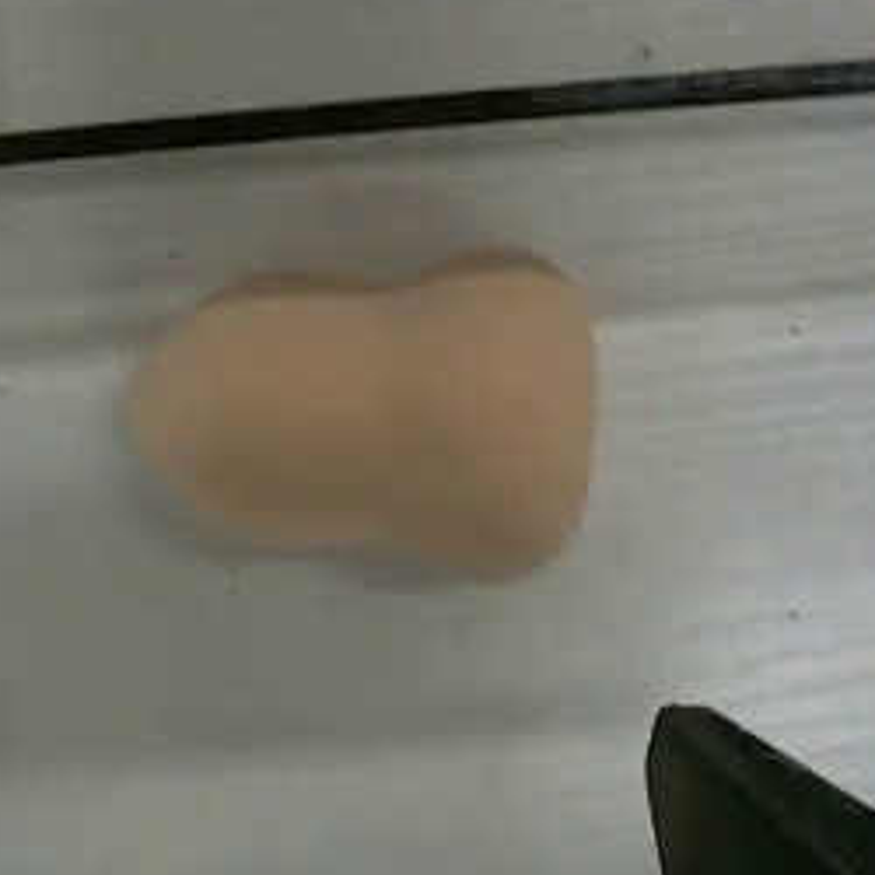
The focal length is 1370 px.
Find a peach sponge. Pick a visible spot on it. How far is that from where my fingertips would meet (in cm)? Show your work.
Where the fingertips would meet: at (319, 736), depth: about 14.9 cm
Peach sponge: at (376, 414), depth: about 15.1 cm
Forward = object depth - fingertip depth = 15.1 - 14.9 = 0.2 cm
Right of the fingertips: about 0.6 cm
Down from the fingertips: about -3.5 cm
Distance = sqrt(forward^2 + right^2 + down^2) = sqrt(0.2^2 + 0.6^2 + (-3.5)^2) = 3.6 cm
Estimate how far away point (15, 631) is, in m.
0.194
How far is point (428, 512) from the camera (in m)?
0.154
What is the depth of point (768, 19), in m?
0.166
